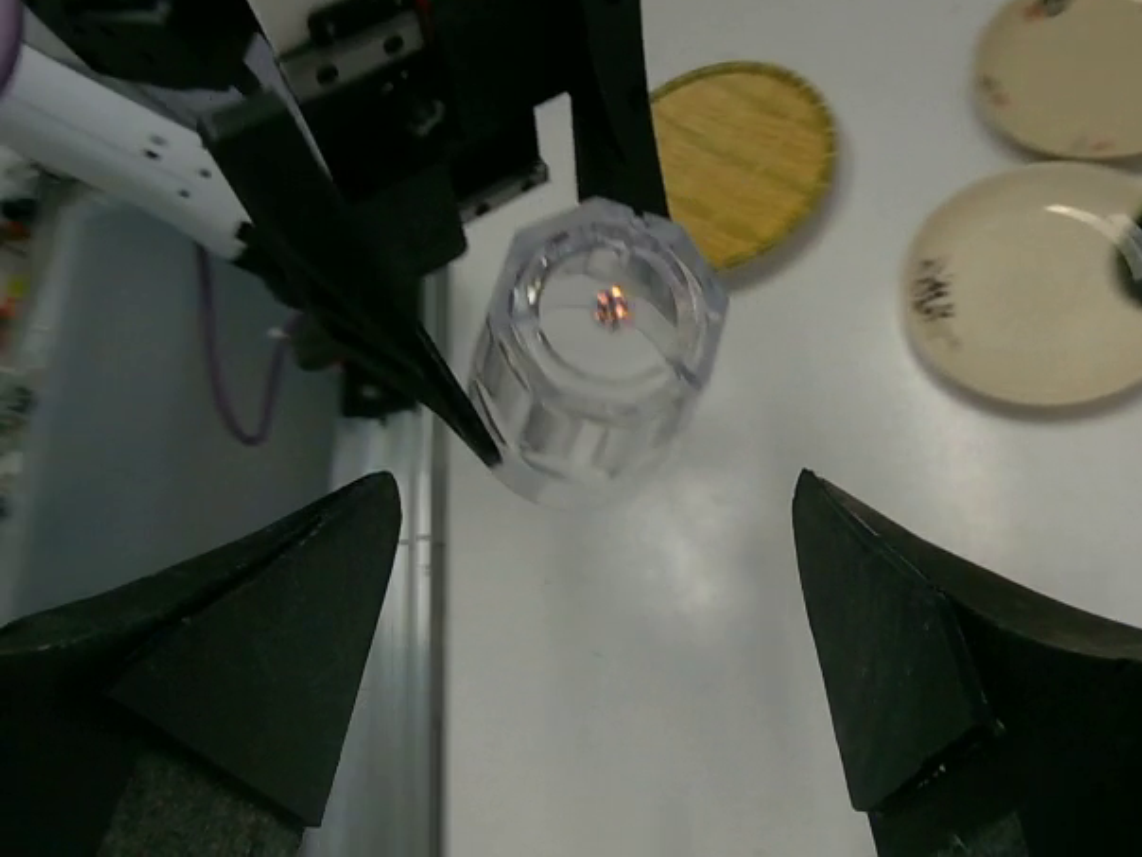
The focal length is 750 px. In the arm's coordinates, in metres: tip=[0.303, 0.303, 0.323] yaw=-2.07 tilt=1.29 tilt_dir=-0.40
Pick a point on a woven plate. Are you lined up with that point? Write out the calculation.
Woven plate: pixel (745, 137)
Spot straight below the gripper: (795, 634)
Offset right in the picture: about -0.006 m
Offset up in the picture: about 0.343 m
Picture right, in the arm's axes = (cos(yaw), sin(yaw)) = (cos(-2.07), sin(-2.07)) = (-0.479, -0.878)
Picture up, in the arm's axes = (-sin(yaw), cos(yaw)) = (0.878, -0.479)
Move = offset right * picture right + offset up * picture up = -0.006 * (-0.479, -0.878) + 0.343 * (0.878, -0.479) = (0.304, -0.159) m
New position = tip + move = (0.303, 0.303) + (0.304, -0.159) = (0.607, 0.144) m
Distance to move = sqrt(0.304^2 + (-0.159)^2) = 0.343 m
Lined up (within 0.02 m)? 0.343 >= 0.02, so no
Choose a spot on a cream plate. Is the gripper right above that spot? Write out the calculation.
Cream plate: pixel (1052, 280)
Spot straight below the gripper: (795, 634)
Offset right in the picture: about 0.165 m
Offset up in the picture: about 0.194 m
Picture right, in the arm's axes = (cos(yaw), sin(yaw)) = (cos(-2.07), sin(-2.07)) = (-0.479, -0.878)
Picture up, in the arm's axes = (-sin(yaw), cos(yaw)) = (0.878, -0.479)
Move = offset right * picture right + offset up * picture up = 0.165 * (-0.479, -0.878) + 0.194 * (0.878, -0.479) = (0.091, -0.238) m
New position = tip + move = (0.303, 0.303) + (0.091, -0.238) = (0.394, 0.065) m
Distance to move = sqrt(0.091^2 + (-0.238)^2) = 0.255 m
Lined up (within 0.02 m)? 0.255 >= 0.02, so no
